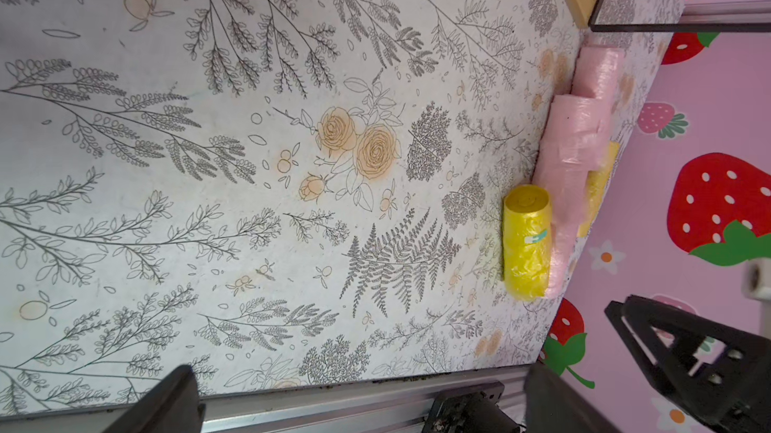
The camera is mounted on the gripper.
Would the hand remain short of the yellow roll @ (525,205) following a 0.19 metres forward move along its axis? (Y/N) Y
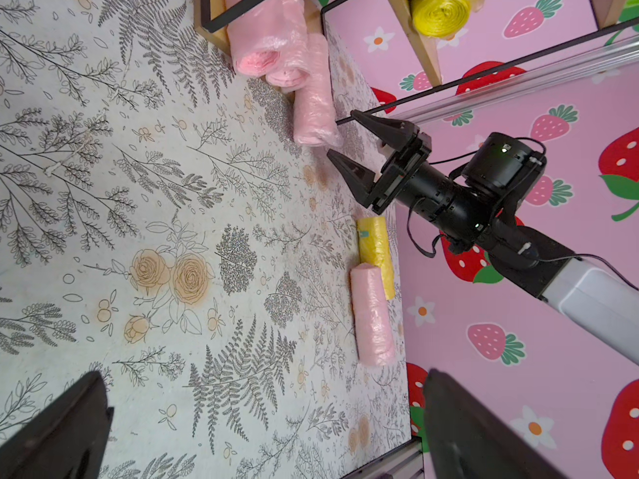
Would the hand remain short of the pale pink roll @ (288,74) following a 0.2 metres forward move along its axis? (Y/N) Y
